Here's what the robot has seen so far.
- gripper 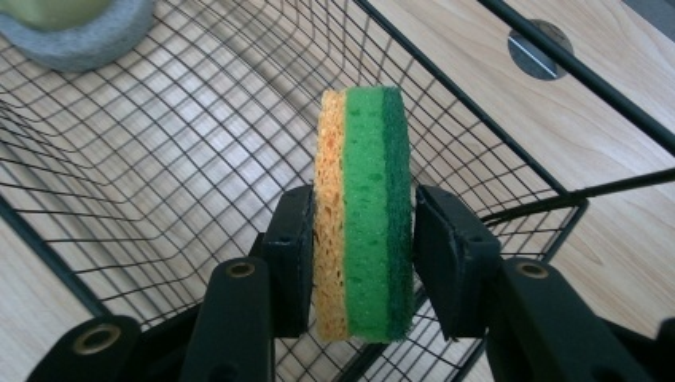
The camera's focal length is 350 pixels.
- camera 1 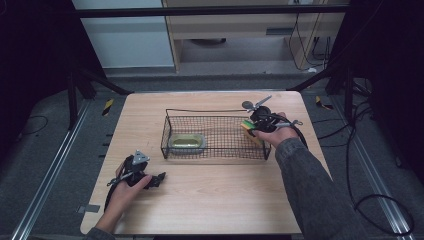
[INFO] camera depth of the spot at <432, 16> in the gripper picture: 9 inches
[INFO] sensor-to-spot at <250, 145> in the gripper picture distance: 8 inches
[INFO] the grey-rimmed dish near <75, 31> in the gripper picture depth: 7 inches
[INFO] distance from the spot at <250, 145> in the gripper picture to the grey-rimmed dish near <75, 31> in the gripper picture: 4 inches
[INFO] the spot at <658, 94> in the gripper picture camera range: 10 inches
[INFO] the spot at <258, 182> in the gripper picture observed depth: 8 inches
